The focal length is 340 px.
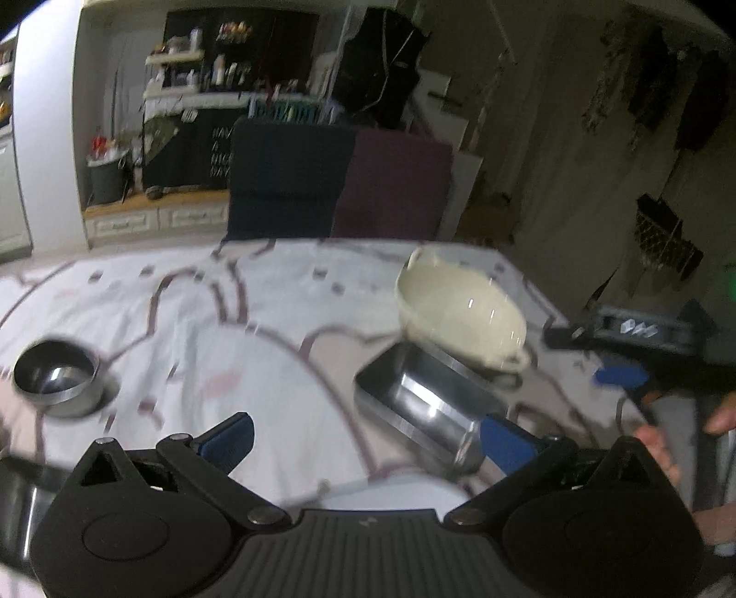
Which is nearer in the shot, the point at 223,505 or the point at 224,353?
the point at 223,505

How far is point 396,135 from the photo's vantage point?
1653 mm

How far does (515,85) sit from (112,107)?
285.7 centimetres

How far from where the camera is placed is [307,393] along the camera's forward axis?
0.338 meters

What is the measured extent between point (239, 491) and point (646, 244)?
2.000 m

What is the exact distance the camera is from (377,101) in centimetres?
159.2

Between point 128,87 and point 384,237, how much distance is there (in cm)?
200.1

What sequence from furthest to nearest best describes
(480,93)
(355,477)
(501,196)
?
(501,196) → (480,93) → (355,477)

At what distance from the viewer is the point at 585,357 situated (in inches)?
19.27

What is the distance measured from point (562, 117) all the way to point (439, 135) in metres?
1.225

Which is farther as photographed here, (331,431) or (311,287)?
(311,287)

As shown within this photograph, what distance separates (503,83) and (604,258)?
1.494m

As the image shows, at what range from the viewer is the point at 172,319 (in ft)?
1.195

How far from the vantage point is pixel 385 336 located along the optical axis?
16.78 inches

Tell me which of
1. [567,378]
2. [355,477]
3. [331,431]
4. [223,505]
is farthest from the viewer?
[567,378]

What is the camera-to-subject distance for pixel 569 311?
7.680ft

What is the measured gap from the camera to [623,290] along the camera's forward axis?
6.288ft

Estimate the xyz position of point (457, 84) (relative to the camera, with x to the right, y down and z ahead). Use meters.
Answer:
(0.561, -1.558, 1.661)

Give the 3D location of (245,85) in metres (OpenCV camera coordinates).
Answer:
(-0.652, -1.358, 1.412)

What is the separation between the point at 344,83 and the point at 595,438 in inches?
74.30

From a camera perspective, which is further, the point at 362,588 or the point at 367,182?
the point at 367,182

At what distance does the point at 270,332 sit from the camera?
1.270 ft

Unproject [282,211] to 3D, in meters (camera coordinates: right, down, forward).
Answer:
(-0.283, -0.419, 1.080)
